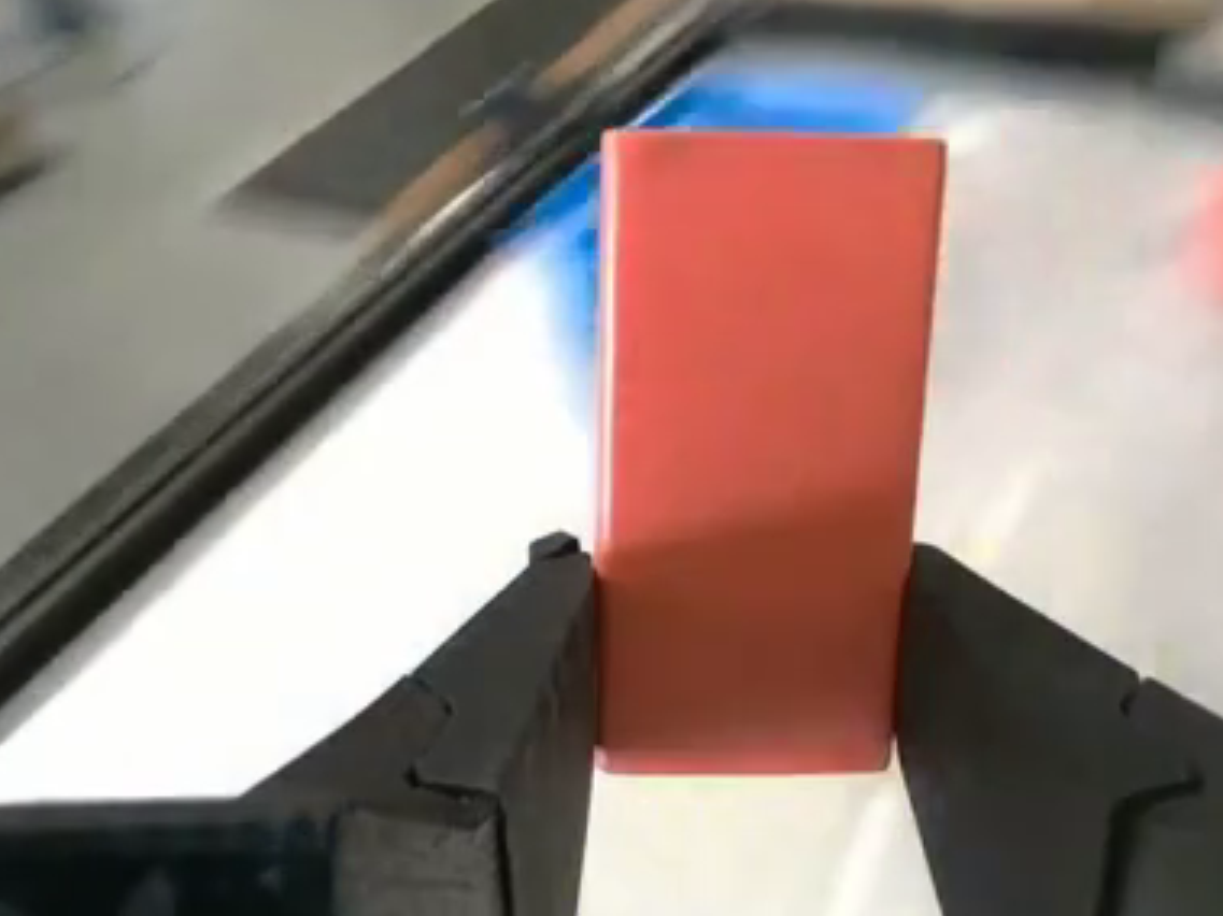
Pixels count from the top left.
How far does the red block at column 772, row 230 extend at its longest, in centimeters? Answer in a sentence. From one end to the other, the red block at column 772, row 230 is roughly 5.8 centimeters.
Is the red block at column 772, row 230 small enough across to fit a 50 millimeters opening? Yes.
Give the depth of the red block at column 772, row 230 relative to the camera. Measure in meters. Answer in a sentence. The red block at column 772, row 230 appears at a camera distance of 0.090 meters.
